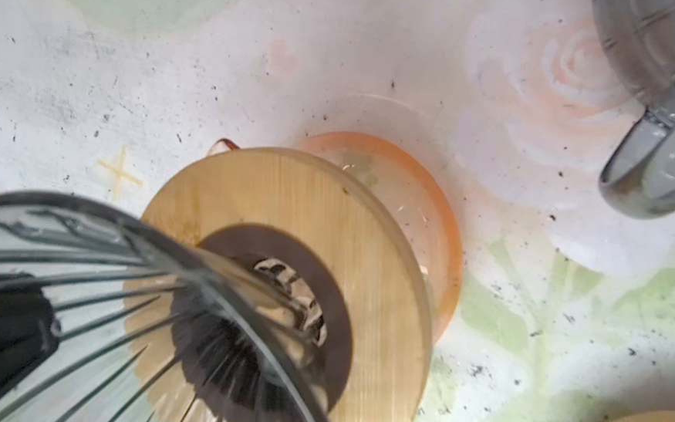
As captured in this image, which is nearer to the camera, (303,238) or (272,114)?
(303,238)

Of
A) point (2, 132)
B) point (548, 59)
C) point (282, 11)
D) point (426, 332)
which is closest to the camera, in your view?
point (426, 332)

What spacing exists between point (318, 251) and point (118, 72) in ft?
0.660

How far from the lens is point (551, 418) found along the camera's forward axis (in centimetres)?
22.5

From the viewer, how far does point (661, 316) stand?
0.202 metres

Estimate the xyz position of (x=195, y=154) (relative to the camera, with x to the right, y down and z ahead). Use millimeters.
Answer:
(-75, -28, 274)

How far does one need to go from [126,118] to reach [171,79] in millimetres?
37

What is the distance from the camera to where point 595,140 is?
0.200m

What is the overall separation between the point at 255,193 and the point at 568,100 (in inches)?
5.19

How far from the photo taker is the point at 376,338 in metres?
0.139

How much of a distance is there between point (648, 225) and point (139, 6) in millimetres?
259

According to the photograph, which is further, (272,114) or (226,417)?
(272,114)

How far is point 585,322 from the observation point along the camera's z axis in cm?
21.3

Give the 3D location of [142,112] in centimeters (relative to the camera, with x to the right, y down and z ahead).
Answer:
(-10.6, -5.0, 28.3)

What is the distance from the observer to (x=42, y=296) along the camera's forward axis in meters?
0.121

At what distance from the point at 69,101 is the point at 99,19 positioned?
1.95 inches

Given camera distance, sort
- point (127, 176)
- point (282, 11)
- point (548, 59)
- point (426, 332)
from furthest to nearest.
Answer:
point (127, 176) > point (282, 11) > point (548, 59) > point (426, 332)

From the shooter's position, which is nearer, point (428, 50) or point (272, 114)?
point (428, 50)

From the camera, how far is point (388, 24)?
22.3 centimetres

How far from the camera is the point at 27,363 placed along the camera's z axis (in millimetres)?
120

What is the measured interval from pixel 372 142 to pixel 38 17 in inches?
8.54

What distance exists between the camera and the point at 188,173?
0.154 metres

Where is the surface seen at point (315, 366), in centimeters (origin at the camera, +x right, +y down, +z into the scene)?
(-0.6, 4.0, 14.6)
